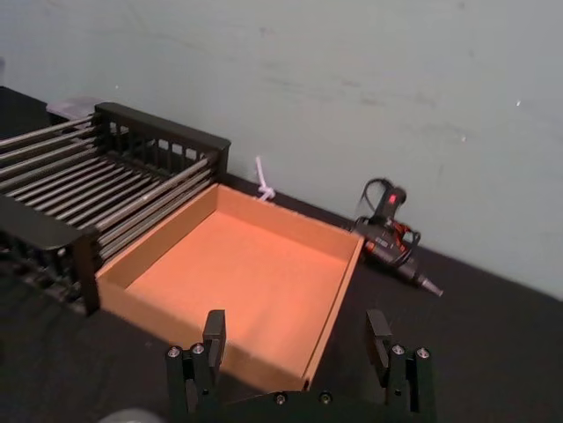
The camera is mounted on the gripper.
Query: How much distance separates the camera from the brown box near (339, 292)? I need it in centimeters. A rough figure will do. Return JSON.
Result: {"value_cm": 32}
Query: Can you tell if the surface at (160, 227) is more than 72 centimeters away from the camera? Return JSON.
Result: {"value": false}
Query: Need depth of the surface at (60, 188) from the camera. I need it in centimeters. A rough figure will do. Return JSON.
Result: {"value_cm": 43}
